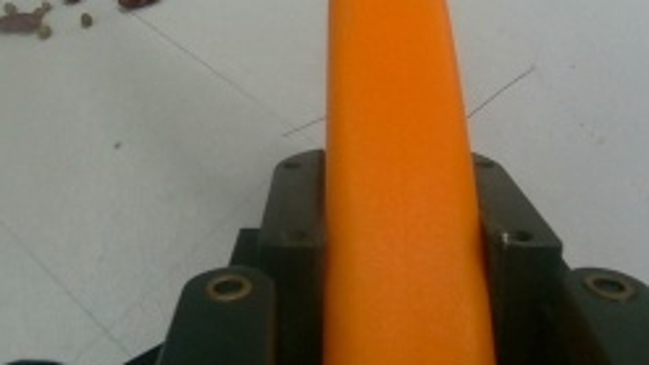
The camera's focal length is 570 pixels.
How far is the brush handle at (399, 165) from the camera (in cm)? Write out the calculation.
True size ≈ 2.3 cm
Edge pixels: (325, 168), (474, 163)
Size in the image = sqrt((474 - 325)^2 + (168 - 163)^2) = 149 px
Depth = focal length * true size / size in the image = 570 * 2.3 / 149 = 8.8 cm
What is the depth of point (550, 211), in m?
0.197
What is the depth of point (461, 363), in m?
0.072
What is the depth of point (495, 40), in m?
0.241
